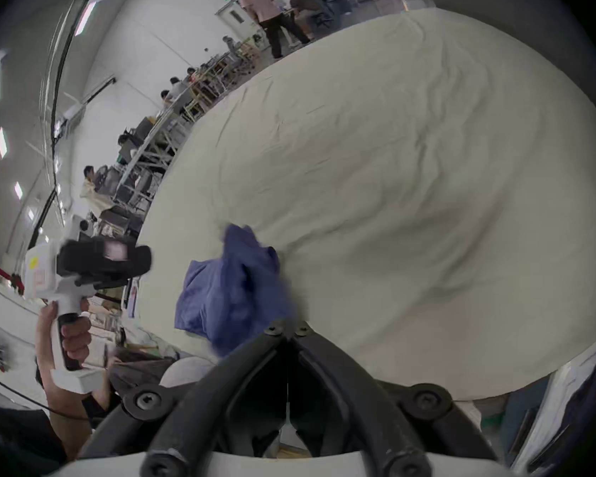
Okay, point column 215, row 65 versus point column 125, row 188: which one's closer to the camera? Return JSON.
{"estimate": "point column 125, row 188"}

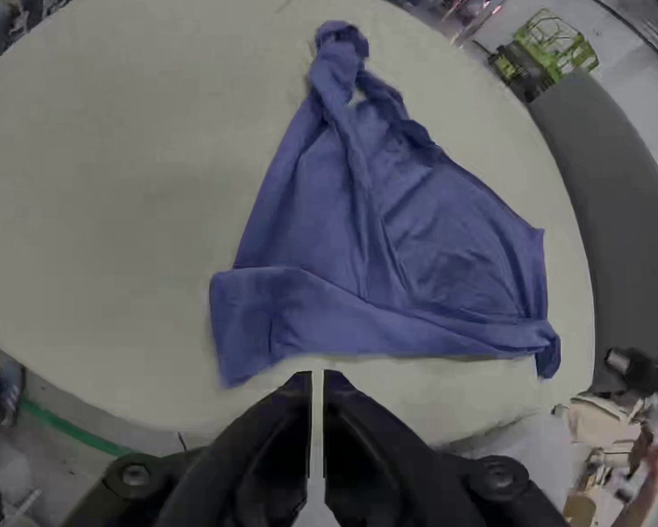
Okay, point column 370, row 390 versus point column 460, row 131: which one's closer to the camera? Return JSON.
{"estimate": "point column 370, row 390"}

